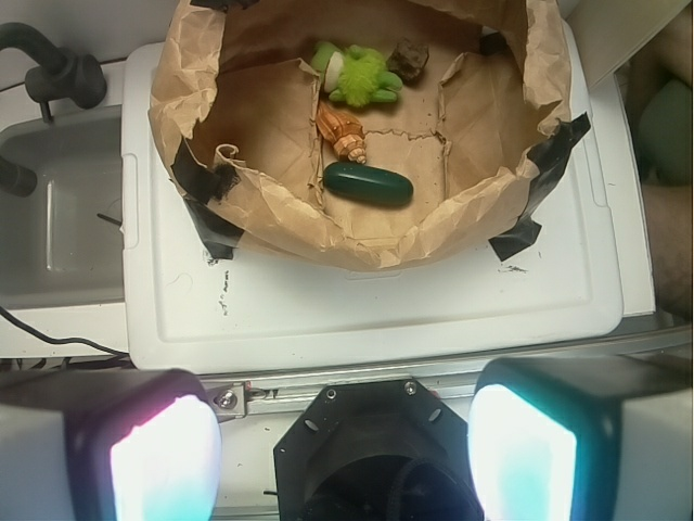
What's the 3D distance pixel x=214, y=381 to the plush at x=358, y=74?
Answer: 10.7 inches
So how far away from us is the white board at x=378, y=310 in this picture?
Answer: 11.2 inches
